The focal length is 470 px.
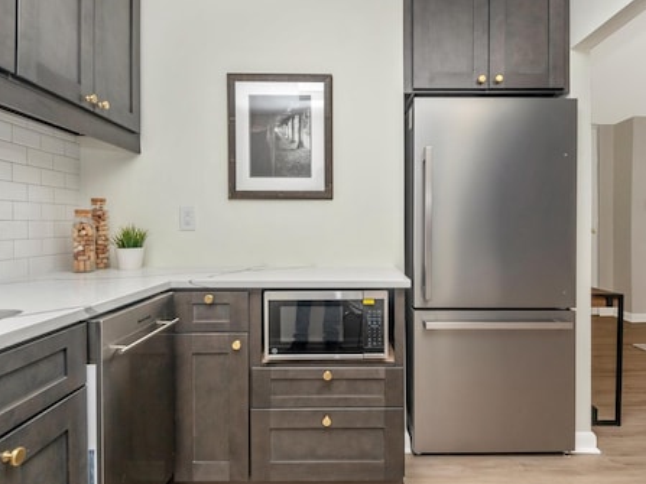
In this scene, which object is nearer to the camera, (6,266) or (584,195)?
(6,266)

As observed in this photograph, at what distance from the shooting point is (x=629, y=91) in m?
4.55

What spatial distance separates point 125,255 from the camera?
2.32 metres

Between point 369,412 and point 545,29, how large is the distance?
203 cm

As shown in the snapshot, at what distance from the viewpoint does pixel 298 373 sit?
1908 mm

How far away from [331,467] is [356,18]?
7.01 ft

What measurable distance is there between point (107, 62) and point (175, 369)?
52.6 inches

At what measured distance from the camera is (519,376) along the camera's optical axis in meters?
2.24

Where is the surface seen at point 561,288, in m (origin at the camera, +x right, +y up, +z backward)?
(1.14, -0.22, -2.21)

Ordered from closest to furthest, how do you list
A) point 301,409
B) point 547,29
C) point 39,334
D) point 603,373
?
1. point 39,334
2. point 301,409
3. point 547,29
4. point 603,373

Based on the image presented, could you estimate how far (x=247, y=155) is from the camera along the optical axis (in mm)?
2433

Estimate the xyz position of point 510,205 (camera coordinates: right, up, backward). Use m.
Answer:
(0.89, 0.17, -2.19)

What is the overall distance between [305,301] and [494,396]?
1.08 meters

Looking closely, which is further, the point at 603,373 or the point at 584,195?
the point at 603,373

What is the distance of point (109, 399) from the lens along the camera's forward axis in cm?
141

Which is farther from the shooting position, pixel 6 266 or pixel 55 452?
pixel 6 266

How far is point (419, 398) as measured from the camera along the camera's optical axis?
226 centimetres

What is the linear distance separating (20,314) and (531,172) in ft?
6.79

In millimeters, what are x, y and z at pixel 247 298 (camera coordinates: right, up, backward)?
(-302, -226, -1904)

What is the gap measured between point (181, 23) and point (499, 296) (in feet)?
6.93

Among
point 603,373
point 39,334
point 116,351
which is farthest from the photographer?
point 603,373

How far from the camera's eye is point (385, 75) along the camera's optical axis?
7.92 ft

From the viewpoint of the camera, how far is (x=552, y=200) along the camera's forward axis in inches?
86.2
